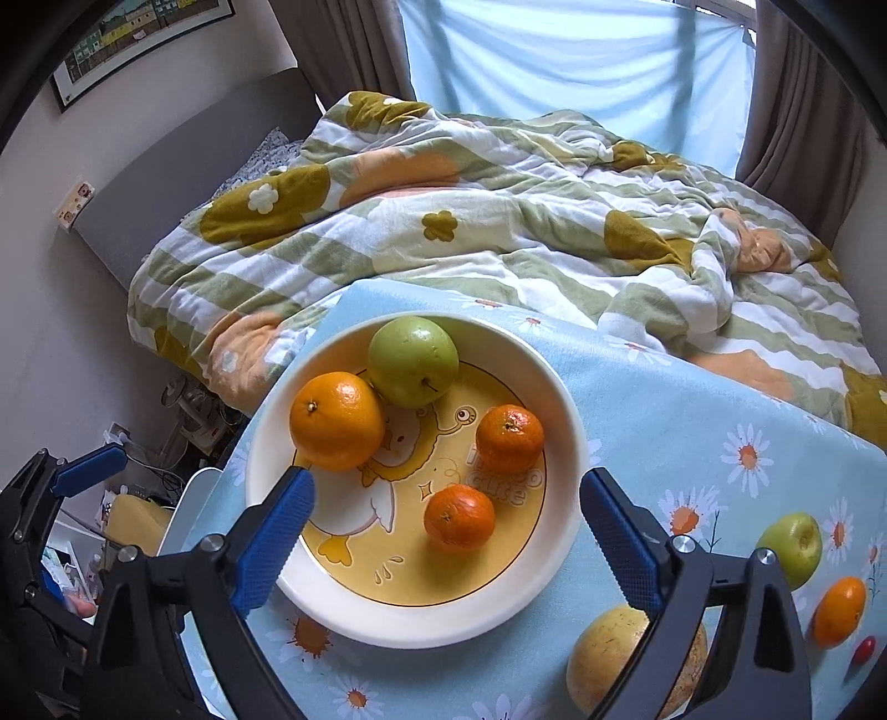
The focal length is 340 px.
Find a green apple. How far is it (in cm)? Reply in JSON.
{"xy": [413, 360], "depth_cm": 18.8}
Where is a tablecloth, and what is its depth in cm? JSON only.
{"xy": [666, 398], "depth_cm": 20.1}
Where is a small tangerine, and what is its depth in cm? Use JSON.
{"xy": [459, 517], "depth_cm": 15.3}
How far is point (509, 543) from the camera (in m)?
0.168
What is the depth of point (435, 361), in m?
0.190
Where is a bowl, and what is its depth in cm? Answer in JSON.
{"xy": [559, 398], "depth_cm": 17.8}
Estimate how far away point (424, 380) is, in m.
0.193
